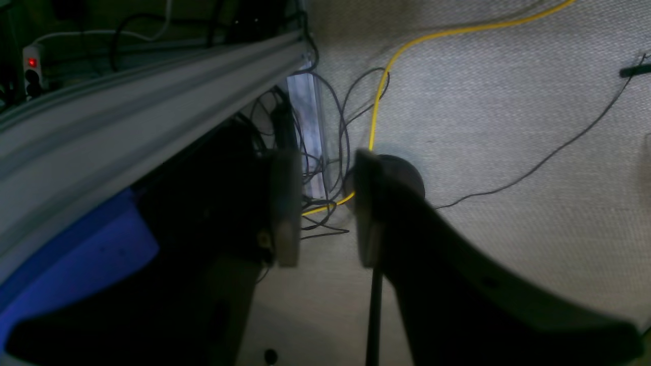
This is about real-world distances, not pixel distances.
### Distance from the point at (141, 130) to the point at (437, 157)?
703 mm

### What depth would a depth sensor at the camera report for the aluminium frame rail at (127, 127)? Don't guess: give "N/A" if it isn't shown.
210 mm

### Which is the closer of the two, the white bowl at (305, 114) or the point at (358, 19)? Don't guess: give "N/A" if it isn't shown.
N/A

